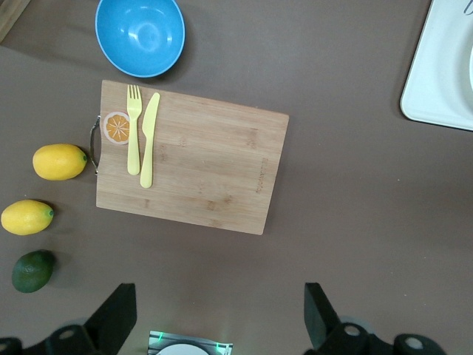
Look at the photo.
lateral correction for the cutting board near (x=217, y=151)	Left
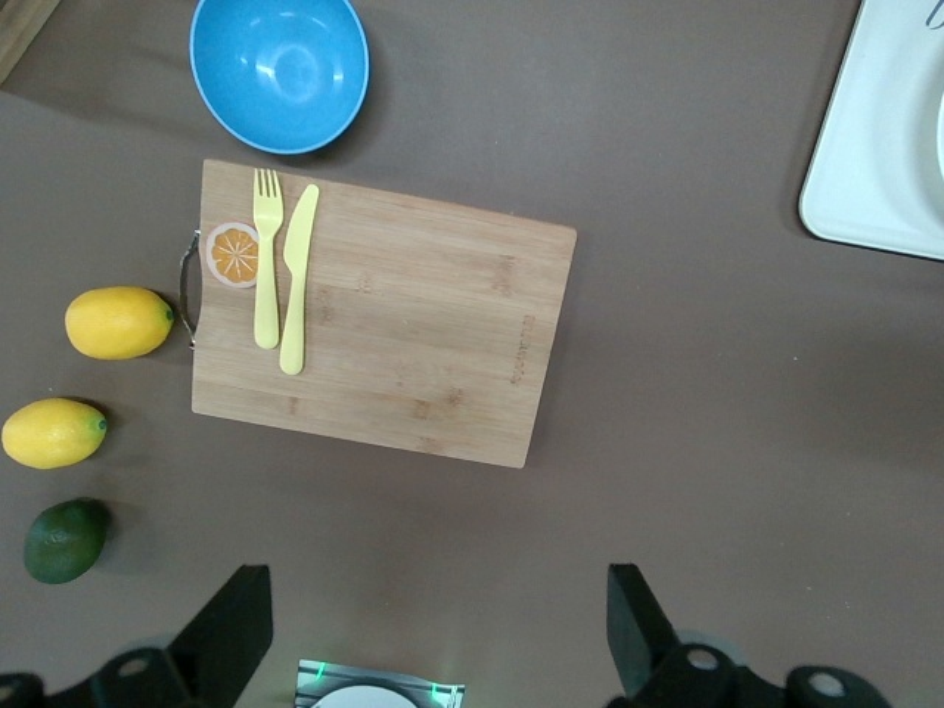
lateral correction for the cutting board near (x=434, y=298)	Left
